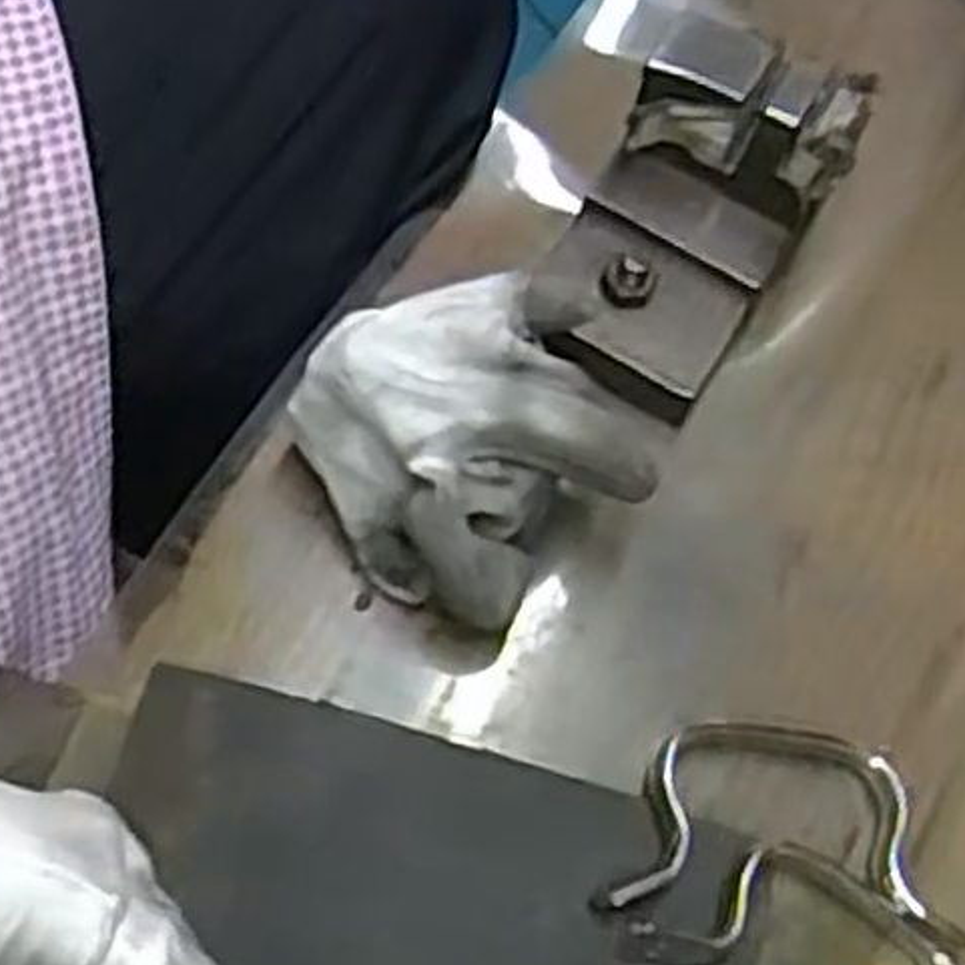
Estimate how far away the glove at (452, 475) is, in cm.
43.1
